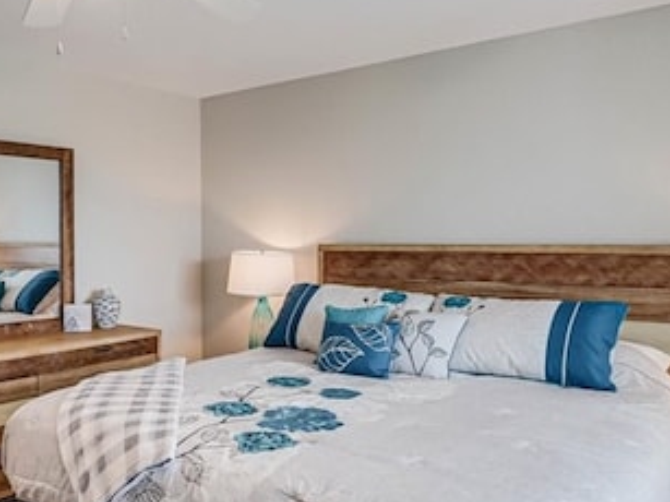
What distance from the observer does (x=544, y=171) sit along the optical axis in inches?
134

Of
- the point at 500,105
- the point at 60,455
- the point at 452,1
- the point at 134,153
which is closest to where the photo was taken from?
the point at 60,455

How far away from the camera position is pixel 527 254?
3.38 meters

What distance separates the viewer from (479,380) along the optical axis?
2.80 metres

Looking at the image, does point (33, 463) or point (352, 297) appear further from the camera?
point (352, 297)

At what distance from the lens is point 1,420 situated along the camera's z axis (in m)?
2.91

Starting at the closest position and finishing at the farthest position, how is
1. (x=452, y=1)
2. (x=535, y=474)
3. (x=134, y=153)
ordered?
(x=535, y=474) → (x=452, y=1) → (x=134, y=153)

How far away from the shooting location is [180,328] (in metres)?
4.54

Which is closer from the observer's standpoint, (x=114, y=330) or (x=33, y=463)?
(x=33, y=463)

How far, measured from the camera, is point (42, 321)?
141 inches

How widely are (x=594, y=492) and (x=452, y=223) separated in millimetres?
2164

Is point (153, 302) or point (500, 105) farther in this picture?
point (153, 302)

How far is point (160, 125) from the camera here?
4382 millimetres

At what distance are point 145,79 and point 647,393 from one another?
3.21 metres

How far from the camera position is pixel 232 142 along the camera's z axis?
14.9ft

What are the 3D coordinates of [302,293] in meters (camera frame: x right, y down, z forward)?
(-0.19, 0.23, 3.65)

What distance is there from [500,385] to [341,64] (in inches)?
82.5

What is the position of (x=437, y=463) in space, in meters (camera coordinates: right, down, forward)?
(0.25, 0.54, 1.74)

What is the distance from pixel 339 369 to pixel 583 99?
1.71 meters

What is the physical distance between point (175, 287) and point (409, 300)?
74.3 inches

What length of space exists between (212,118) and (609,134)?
8.43 ft

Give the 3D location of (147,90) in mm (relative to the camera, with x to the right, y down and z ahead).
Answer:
(-1243, -1049, 4287)

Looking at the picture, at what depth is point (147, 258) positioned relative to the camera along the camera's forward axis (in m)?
4.28
